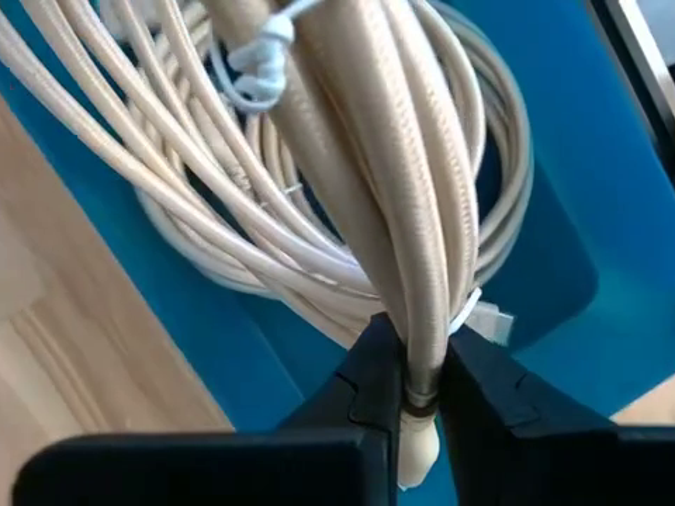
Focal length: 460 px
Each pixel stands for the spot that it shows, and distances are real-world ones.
pixel (75, 183) / pixel (40, 158) distance	8.3 cm
estimated depth of pixel (177, 286)	17.8 cm
depth difference (pixel (40, 158) farther than pixel (664, 343))	4.5 cm
